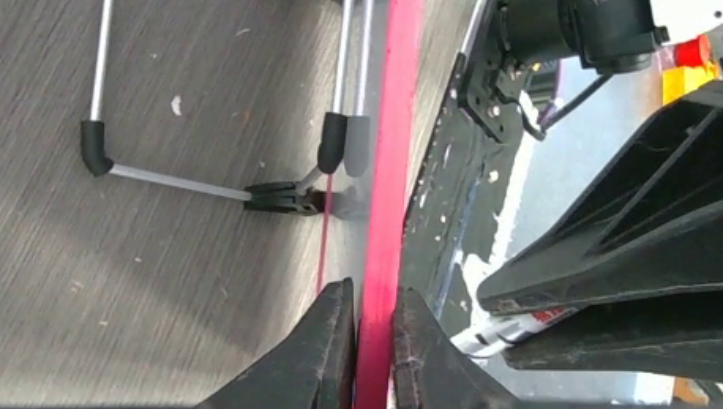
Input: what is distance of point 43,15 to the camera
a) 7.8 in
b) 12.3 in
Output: b) 12.3 in
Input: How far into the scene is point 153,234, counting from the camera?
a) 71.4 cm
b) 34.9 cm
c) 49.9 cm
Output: b) 34.9 cm
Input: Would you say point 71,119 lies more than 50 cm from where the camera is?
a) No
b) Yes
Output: a) No
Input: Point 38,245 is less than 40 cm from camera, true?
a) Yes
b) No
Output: a) Yes
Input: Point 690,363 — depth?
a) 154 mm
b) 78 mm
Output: a) 154 mm
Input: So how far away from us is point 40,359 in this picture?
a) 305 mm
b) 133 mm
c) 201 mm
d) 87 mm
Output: a) 305 mm
